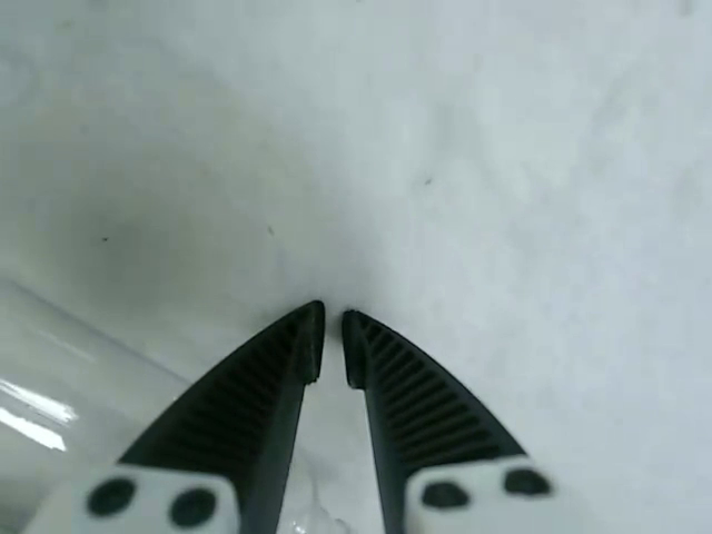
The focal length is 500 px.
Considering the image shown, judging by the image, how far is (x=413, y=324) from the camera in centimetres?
15.0

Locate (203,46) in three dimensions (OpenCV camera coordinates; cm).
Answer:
(-3.9, -5.1, 11.7)

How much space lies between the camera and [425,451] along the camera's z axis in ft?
0.292

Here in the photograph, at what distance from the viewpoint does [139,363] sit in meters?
0.149

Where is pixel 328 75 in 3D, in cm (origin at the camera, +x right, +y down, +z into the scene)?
(-1.0, -4.6, 12.0)

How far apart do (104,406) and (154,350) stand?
25 mm

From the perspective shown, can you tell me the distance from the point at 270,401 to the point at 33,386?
3.77 inches

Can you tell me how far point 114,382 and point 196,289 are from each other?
40mm

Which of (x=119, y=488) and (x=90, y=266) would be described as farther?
(x=90, y=266)

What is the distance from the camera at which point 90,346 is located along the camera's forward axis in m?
0.146

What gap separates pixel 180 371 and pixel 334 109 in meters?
0.089

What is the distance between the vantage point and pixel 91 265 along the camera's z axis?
138 millimetres

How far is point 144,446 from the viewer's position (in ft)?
0.281

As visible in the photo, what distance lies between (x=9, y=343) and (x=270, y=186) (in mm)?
90

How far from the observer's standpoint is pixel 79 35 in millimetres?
115

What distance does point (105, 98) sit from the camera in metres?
0.121

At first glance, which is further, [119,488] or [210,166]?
[210,166]

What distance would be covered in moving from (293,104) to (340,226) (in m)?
0.034

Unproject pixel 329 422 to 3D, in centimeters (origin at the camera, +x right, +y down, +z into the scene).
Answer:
(-1.3, 5.0, 16.3)

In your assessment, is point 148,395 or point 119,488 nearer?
point 119,488

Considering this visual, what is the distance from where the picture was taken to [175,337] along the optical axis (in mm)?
147
